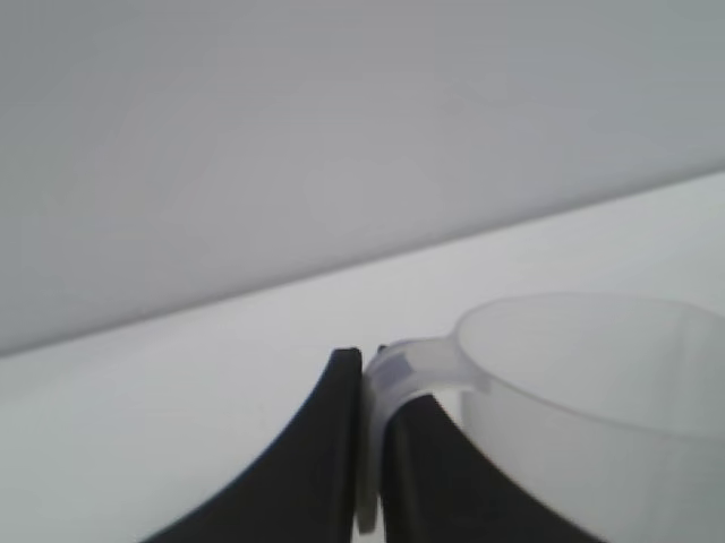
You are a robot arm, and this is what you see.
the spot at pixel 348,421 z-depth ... 0.090 m
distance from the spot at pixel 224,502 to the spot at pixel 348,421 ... 0.026 m
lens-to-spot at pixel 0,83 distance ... 0.357 m
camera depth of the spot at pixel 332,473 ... 0.076 m
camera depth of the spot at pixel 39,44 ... 0.351 m
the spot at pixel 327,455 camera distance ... 0.081 m
